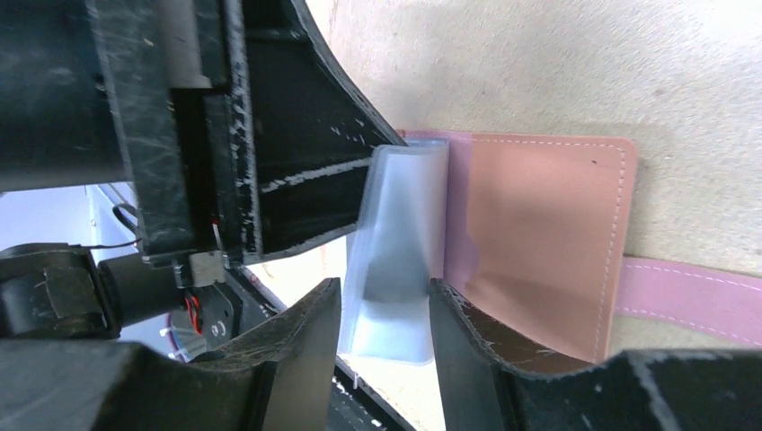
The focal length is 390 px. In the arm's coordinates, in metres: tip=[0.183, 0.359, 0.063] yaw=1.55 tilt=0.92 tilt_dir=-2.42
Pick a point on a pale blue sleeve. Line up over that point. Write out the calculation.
Pale blue sleeve: at (396, 224)
Going straight down, the gripper lands at: (383, 289)
Gap right in the image ~ 0.005 m
Gap up in the image ~ 0.025 m
Image right, in the arm's axes = (cos(yaw), sin(yaw)) = (cos(1.55), sin(1.55)) = (0.021, 1.000)
Image up, in the arm's axes = (-sin(yaw), cos(yaw)) = (-1.000, 0.021)
Move = gap right * image right + gap up * image up = 0.005 * (0.021, 1.000) + 0.025 * (-1.000, 0.021) = (-0.025, 0.006) m
Goal = tip + move = (0.183, 0.359) + (-0.025, 0.006) = (0.158, 0.365) m
Length of the move = sqrt((-0.025)**2 + 0.006**2) = 0.026 m
Lined up before moving (within 0.02 m)? 0.026 >= 0.02, so no
